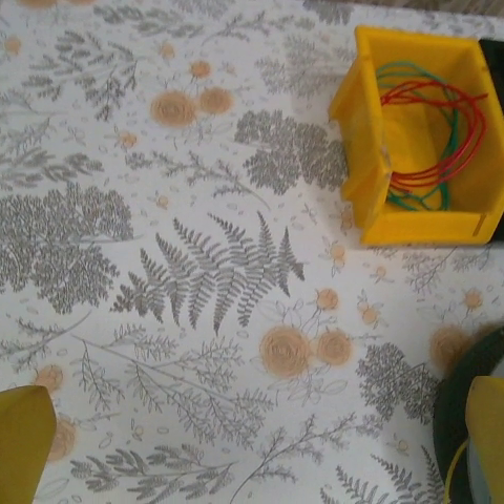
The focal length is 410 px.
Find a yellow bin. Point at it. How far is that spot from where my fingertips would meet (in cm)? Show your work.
Where the fingertips would meet: at (257, 402), depth ≈ 9.4 cm
Yellow bin: at (403, 139), depth ≈ 41.0 cm
Ahead = object depth - fingertip depth = 41.0 - 9.4 = 31.6 cm
Right of the fingertips ≈ 15.4 cm
Down from the fingertips ≈ -14.9 cm
Total distance = sqrt(ahead^2 + right^2 + down^2) = sqrt(31.6^2 + 15.4^2 + (-14.9)^2) = 38.2 cm
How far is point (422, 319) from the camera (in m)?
0.354
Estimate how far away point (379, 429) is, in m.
0.317
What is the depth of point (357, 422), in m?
0.316
